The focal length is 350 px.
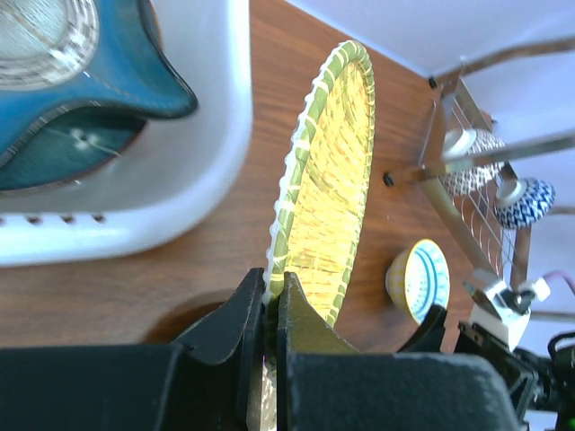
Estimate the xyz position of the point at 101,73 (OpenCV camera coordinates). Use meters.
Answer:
(-0.122, -0.093, 0.220)

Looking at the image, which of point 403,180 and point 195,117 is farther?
point 403,180

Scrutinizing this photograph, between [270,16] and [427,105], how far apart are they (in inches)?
14.26

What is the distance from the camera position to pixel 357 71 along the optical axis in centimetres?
17.2

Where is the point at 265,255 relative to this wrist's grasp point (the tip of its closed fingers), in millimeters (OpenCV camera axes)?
(-22, 16, 236)

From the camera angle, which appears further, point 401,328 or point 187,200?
point 401,328

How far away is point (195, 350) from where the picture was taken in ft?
0.227

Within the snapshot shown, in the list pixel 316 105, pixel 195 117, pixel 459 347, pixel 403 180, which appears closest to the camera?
pixel 316 105

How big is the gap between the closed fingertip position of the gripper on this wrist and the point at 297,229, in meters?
0.032

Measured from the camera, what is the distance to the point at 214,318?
0.091 metres

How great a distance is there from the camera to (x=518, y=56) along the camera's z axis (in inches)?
21.55

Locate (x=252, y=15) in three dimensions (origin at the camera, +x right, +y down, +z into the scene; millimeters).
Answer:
(-47, -238, 408)

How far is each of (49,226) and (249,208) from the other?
244 mm

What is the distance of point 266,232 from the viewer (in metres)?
0.392

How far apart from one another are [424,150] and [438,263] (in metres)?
0.186

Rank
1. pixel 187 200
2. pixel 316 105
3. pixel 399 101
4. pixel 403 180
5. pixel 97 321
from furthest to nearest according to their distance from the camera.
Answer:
pixel 399 101, pixel 403 180, pixel 97 321, pixel 187 200, pixel 316 105

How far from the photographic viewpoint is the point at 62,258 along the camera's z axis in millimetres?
145

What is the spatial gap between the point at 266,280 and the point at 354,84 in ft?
0.371

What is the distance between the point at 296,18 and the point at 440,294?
1.453ft

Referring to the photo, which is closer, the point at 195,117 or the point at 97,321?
the point at 195,117

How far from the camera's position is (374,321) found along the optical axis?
49.8 cm

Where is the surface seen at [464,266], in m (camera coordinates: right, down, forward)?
(0.341, 0.095, 0.693)

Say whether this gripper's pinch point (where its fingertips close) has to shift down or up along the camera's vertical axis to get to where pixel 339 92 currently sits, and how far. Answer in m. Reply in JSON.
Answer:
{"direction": "up", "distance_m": 0.084}

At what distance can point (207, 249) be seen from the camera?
1.135 ft

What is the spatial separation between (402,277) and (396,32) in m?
0.367

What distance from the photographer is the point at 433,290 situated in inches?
21.10

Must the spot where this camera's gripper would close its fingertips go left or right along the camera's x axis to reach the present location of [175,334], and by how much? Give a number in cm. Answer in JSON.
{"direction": "left", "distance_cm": 1.9}
